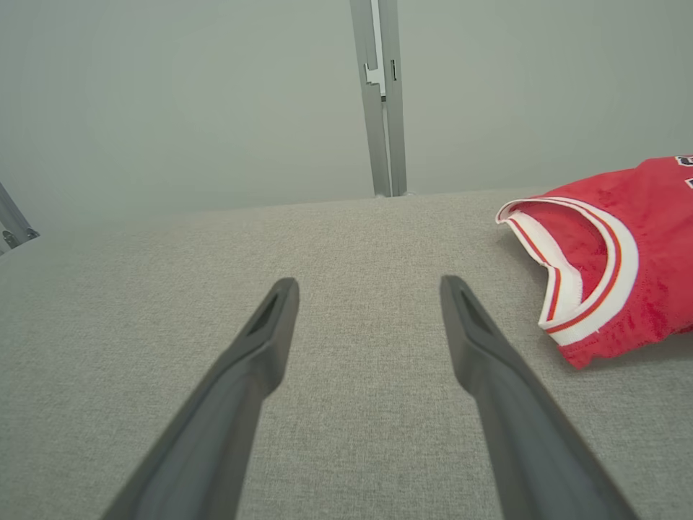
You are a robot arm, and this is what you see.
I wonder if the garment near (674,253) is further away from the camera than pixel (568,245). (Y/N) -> N
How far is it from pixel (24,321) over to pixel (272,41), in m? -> 0.579 m
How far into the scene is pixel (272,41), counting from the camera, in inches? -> It's about 25.6 in away.
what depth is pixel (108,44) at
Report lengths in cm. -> Close to 68.6 cm.
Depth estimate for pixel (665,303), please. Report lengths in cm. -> Somewhere near 20.6 cm.
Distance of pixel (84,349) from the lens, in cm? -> About 31.5 cm from the camera.
